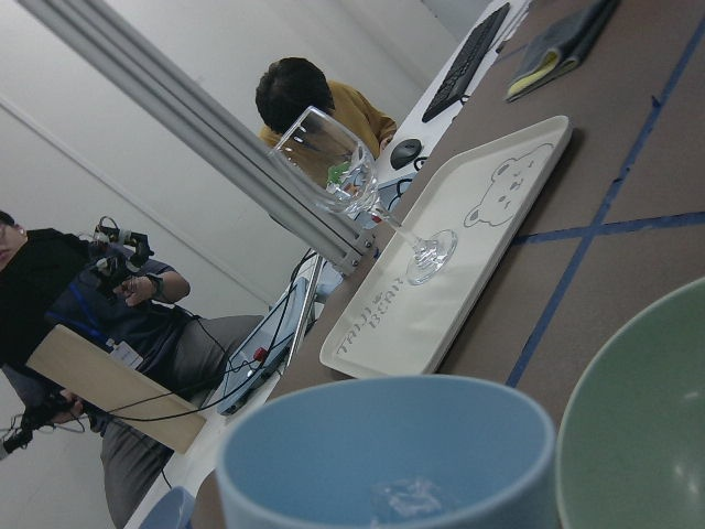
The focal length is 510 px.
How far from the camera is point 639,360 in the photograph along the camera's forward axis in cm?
21.5

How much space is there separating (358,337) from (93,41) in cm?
44.3

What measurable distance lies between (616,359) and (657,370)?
0.054 feet

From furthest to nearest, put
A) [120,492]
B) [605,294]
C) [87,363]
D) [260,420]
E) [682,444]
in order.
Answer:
[120,492], [87,363], [605,294], [682,444], [260,420]

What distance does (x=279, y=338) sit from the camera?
1.045m

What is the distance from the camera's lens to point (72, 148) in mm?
2275

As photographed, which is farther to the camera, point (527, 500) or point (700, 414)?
point (700, 414)

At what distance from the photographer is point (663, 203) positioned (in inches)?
12.89

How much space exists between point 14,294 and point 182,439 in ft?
1.544

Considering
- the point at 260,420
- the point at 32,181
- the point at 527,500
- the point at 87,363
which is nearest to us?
the point at 527,500

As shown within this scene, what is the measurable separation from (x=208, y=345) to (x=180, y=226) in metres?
1.167

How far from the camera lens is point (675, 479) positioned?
0.657ft

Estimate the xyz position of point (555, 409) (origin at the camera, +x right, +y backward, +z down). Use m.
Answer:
(0.115, -0.292, 0.081)

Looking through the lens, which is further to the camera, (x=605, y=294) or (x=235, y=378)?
(x=235, y=378)

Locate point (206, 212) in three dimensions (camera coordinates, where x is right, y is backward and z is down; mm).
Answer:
(-716, -2506, -271)

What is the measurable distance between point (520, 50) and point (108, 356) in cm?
102.4

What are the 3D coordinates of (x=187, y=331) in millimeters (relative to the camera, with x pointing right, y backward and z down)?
(-497, -1541, 191)

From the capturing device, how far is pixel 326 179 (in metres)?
0.471

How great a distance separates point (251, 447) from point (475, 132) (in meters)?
0.616

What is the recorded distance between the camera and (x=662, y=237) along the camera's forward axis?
31.0 cm

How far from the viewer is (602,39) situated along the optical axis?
565 mm

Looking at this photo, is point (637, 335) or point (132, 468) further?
point (132, 468)

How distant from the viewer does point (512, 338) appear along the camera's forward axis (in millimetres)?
360
